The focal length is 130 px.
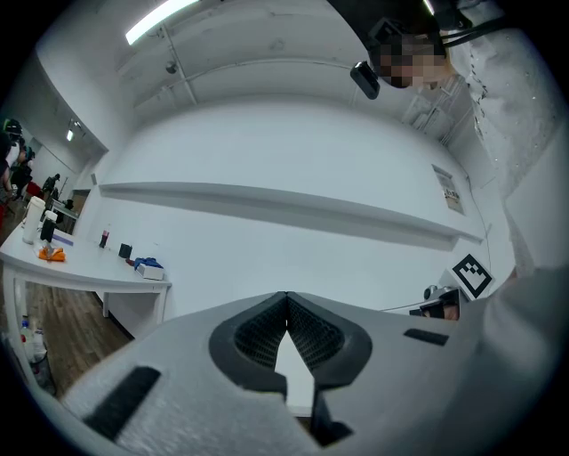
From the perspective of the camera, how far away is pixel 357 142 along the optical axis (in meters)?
0.978

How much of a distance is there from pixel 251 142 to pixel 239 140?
0.116 m

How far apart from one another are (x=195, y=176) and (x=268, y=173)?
56.4 cm

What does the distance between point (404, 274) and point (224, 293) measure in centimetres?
125.6

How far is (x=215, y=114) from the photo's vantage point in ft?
4.094

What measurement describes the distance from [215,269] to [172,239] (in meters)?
0.470

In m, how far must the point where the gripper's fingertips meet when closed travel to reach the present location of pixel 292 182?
0.784

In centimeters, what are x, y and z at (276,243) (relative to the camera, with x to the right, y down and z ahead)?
(-5.1, 10.9, 86.1)

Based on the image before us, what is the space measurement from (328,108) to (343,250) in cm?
161.4

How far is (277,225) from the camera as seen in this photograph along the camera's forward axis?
35.59 inches

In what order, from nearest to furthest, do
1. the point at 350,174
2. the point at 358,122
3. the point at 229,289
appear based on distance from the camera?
the point at 229,289
the point at 350,174
the point at 358,122

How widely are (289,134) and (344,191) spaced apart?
0.687 meters

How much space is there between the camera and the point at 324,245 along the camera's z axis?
33.55 inches

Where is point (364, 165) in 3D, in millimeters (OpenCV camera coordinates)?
(606, -466, 876)

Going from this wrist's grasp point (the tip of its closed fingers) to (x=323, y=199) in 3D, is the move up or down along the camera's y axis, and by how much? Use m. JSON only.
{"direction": "up", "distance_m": 0.222}

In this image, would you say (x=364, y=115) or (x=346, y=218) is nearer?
(x=346, y=218)

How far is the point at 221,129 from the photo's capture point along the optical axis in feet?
3.577

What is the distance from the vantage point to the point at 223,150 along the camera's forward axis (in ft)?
3.135

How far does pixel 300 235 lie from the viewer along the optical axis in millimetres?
878

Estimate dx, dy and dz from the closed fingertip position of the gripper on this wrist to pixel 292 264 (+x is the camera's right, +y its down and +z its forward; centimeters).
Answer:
(4.3, 17.8, 70.4)

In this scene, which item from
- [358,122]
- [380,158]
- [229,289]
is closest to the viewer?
[229,289]

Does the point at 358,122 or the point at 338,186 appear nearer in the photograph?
the point at 338,186

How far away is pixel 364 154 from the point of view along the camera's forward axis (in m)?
0.920

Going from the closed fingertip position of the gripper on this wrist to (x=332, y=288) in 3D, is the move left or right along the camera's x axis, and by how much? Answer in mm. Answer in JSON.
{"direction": "right", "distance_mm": 281}

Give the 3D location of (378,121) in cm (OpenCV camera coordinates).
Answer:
(113.9, -128.3, 118.4)

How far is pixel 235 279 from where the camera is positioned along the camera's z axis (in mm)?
782

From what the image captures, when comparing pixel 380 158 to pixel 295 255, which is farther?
pixel 380 158
